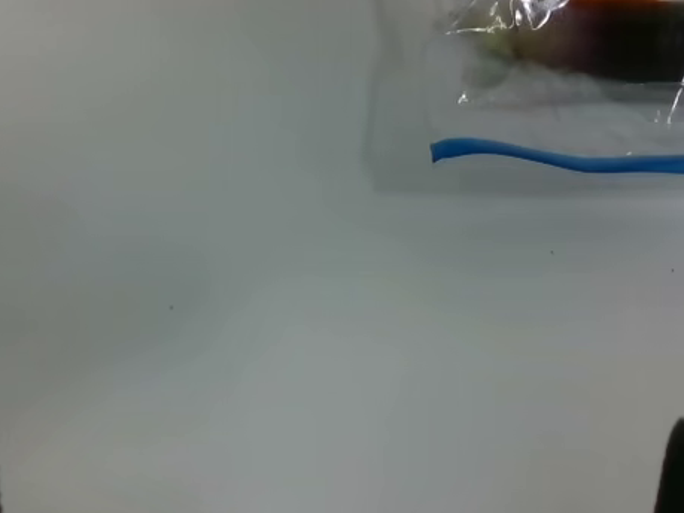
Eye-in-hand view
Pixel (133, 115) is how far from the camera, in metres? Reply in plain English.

The depth is 0.412 meters.

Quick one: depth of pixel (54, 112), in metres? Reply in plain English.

Looks like 0.409 meters.

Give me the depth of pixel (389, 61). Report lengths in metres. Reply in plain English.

I'd estimate 0.439 meters.

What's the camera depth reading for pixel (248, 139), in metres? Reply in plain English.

Maybe 0.414 meters.

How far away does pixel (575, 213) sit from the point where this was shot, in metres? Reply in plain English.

0.417 meters, roughly.

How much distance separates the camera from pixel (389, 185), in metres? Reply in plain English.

Estimated at 0.413 meters.

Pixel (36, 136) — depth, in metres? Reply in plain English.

0.403 meters from the camera.

